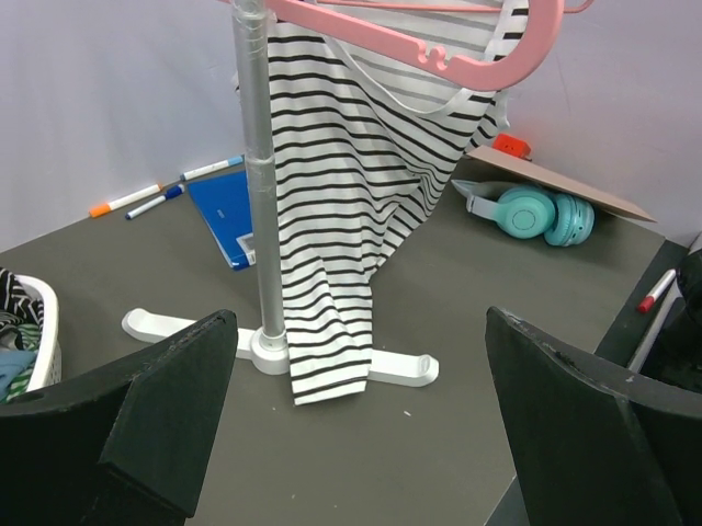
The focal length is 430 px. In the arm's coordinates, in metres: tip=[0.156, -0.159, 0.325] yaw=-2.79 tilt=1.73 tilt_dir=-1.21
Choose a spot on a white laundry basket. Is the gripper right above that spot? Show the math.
White laundry basket: at (47, 366)
Where the gripper would land: below the picture
Gap right in the picture ≈ -0.280 m
Gap up in the picture ≈ 0.128 m
Picture right, in the arm's axes = (cos(yaw), sin(yaw)) = (cos(-2.79), sin(-2.79)) = (-0.939, -0.344)
Picture up, in the arm's axes = (-sin(yaw), cos(yaw)) = (0.344, -0.939)
Move = gap right × picture right + gap up × picture up = -0.280 × (-0.939, -0.344) + 0.128 × (0.344, -0.939) = (0.307, -0.024) m
Goal = tip + move = (0.156, -0.159) + (0.307, -0.024) = (0.463, -0.183) m
Distance to move = √(0.307² + (-0.024)²) = 0.308 m
Lined up (within 0.02 m)? 0.308 ≥ 0.02, so no
